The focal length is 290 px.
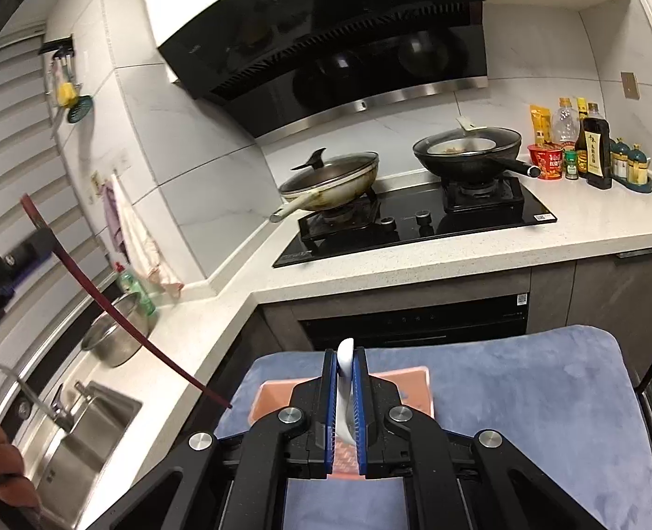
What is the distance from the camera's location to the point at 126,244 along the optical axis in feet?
2.366

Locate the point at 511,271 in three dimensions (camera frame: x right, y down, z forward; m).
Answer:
(0.391, 0.007, 0.520)

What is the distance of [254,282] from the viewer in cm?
78.1

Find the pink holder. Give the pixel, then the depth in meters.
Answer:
(414, 384), 0.263 meters

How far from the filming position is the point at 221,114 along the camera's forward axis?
3.002 feet

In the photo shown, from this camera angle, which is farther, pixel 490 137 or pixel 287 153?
pixel 287 153

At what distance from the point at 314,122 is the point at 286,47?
36.0cm

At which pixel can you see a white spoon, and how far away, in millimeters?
(344, 384), 113 millimeters

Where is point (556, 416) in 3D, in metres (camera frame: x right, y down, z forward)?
(0.296, 0.191, 0.243)

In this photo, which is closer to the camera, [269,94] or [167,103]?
[167,103]

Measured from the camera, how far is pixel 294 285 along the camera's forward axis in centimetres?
68.5

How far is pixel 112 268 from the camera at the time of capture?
900mm

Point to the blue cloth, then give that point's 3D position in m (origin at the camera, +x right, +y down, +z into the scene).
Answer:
(530, 416), at (0.263, 0.193, 0.266)

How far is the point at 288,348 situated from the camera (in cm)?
84.6

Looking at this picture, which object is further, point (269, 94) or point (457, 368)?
point (269, 94)

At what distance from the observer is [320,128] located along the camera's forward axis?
1031 mm

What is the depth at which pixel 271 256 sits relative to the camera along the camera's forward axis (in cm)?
89.4

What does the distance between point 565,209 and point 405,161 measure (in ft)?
2.017

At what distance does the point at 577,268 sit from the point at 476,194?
0.350m

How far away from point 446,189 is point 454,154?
7.95 inches
